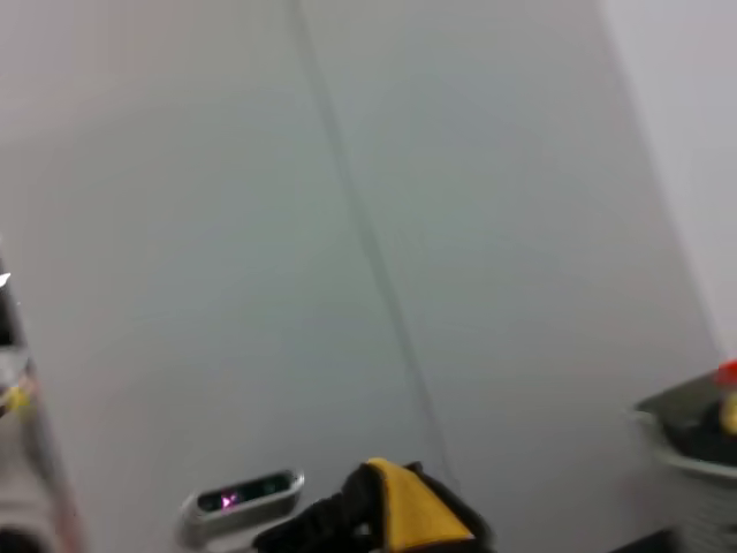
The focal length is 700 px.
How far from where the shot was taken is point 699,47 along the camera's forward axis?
75.9 centimetres

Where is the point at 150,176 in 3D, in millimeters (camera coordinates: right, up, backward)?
(-242, 108, -750)

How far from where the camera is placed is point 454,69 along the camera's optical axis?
812mm

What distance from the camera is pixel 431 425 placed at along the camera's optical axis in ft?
2.647

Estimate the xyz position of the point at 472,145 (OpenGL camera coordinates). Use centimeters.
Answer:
(11.3, 15.5, -81.7)

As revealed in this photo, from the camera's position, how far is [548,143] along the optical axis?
2.741ft

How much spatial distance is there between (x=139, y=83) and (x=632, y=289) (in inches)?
24.38

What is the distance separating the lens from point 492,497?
0.817 meters

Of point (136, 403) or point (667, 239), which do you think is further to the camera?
point (667, 239)

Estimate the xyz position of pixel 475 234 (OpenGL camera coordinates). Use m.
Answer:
(0.116, 0.051, -0.818)

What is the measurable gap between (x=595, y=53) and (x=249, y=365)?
1.812 ft

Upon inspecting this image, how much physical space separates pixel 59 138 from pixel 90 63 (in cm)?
8.5

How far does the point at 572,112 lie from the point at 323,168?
31.1 cm

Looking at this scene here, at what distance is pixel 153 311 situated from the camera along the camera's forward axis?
2.466 feet

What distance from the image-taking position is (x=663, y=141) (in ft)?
2.795

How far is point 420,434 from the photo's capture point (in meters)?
0.804

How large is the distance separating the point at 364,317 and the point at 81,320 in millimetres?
301

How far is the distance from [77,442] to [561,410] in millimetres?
543

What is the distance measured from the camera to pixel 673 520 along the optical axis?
839mm
